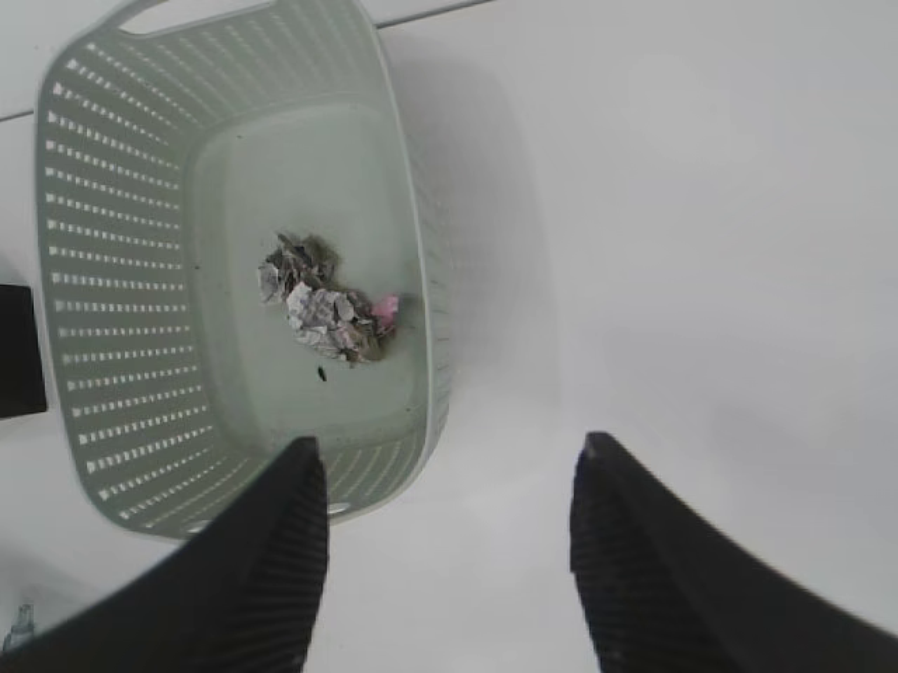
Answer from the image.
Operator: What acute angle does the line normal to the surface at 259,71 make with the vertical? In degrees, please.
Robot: 80
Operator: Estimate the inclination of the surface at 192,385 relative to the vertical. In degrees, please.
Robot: 16
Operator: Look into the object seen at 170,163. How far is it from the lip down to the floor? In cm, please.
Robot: 8.8
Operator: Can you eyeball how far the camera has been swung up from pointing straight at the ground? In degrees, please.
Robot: 11
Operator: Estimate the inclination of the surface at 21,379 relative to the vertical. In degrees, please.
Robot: 1
